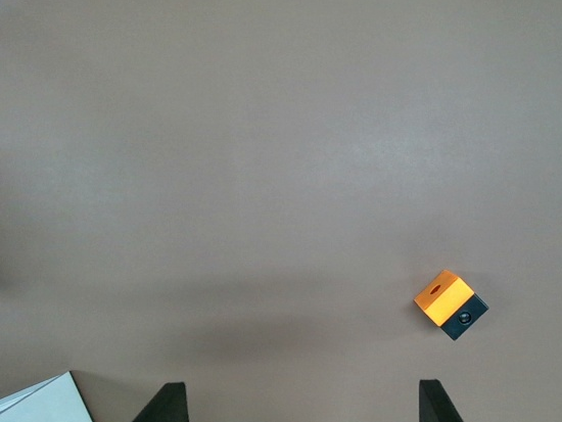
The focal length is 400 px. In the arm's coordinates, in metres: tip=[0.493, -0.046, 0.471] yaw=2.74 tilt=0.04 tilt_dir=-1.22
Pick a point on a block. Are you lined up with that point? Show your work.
Block: at (448, 299)
Going straight down, the gripper lands at: (328, 254)
Error right in the image ~ 0.172 m
Error up in the image ~ -0.058 m
Image right, in the arm's axes = (cos(yaw), sin(yaw)) = (cos(2.74), sin(2.74)) = (-0.920, 0.391)
Image up, in the arm's axes = (-sin(yaw), cos(yaw)) = (-0.391, -0.920)
Move = error right * image right + error up * image up = 0.172 * (-0.920, 0.391) + (-0.058) * (-0.391, -0.920) = (-0.136, 0.121) m
Target = tip + move = (0.493, -0.046) + (-0.136, 0.121) = (0.357, 0.075) m
Length of the move = sqrt((-0.136)**2 + 0.121**2) = 0.182 m
Lined up (within 0.02 m)? 0.182 >= 0.02, so no
